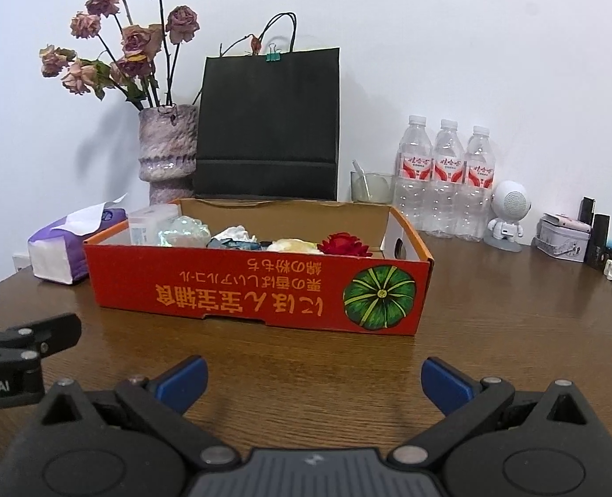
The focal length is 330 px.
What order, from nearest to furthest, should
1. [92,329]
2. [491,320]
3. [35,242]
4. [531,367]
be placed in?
[531,367], [92,329], [491,320], [35,242]

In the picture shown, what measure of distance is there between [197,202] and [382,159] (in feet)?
1.172

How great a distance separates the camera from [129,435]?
0.174 feet

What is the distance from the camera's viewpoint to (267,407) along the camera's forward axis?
0.186 metres

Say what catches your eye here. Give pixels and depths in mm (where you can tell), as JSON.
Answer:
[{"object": "red flower", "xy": [343, 244], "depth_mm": 339}, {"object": "glass", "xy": [370, 186]}, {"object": "red cardboard box", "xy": [253, 290], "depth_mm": 264}]

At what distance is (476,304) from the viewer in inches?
12.74

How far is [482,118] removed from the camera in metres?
0.547

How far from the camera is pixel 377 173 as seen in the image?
626 mm

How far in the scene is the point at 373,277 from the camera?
0.249 meters

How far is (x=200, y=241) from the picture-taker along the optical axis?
312 mm

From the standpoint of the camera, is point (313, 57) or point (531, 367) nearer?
point (531, 367)

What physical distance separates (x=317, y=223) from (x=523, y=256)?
15.38 inches

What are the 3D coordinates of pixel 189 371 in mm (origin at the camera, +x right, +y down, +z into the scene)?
(-44, 46, 112)

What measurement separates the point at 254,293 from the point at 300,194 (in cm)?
31.1

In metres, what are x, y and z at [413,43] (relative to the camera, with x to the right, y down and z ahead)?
(0.204, -0.409, 0.529)

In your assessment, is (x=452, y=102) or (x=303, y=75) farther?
(x=452, y=102)

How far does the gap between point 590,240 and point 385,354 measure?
58.7cm

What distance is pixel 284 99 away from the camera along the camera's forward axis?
0.512 m
